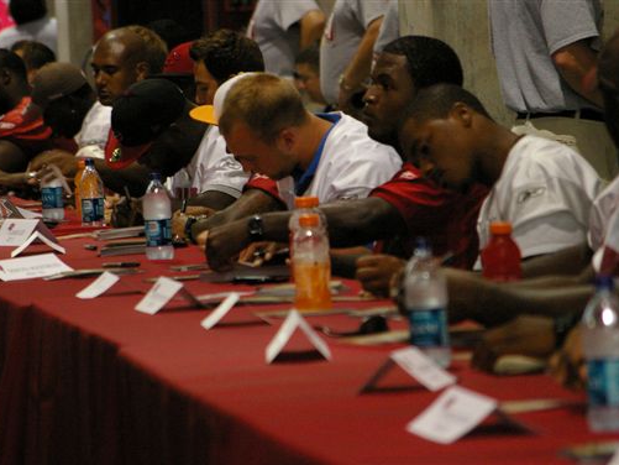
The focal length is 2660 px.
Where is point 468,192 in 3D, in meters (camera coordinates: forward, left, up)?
(6.46, -0.39, 0.10)

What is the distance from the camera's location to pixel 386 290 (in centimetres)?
530

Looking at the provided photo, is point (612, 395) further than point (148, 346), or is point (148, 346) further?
point (148, 346)

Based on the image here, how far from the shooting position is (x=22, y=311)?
5805mm

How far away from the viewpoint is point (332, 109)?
11796 millimetres

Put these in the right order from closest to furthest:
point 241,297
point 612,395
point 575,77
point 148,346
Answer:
1. point 612,395
2. point 148,346
3. point 241,297
4. point 575,77

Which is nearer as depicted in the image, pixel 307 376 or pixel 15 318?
pixel 307 376

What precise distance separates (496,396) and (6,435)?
7.63ft

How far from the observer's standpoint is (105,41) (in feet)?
34.6

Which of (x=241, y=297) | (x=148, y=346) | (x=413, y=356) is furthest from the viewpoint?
(x=241, y=297)

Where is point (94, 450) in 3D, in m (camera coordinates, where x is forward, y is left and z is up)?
(5.10, 0.41, -0.42)

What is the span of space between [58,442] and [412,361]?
1.72 meters

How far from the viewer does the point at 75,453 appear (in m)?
5.28

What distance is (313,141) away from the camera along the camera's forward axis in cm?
697

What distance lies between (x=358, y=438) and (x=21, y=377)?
2.50m

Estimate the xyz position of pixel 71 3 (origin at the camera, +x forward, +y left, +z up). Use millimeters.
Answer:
(18563, 1663, 1599)

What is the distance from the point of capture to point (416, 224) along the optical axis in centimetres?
644

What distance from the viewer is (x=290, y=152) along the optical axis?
6902 millimetres

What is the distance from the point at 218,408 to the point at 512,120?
623 centimetres

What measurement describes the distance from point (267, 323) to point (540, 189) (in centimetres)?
77

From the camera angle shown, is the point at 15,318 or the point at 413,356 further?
the point at 15,318

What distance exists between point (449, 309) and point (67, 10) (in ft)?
47.0

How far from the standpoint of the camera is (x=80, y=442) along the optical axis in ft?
17.2
